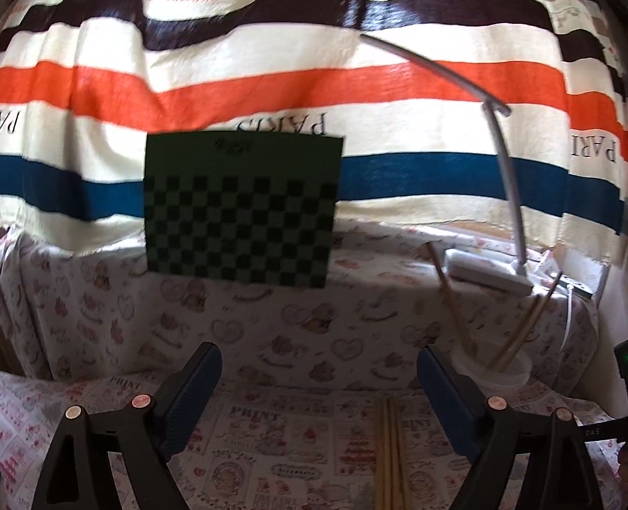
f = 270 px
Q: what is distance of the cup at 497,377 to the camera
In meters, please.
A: About 0.188 m
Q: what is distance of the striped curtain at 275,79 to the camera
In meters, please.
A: About 0.277 m
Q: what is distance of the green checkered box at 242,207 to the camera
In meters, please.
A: About 0.214 m
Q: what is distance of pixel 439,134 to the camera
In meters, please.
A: About 0.322 m
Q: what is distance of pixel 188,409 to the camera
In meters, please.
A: About 0.072 m
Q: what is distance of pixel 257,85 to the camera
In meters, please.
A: About 0.270 m
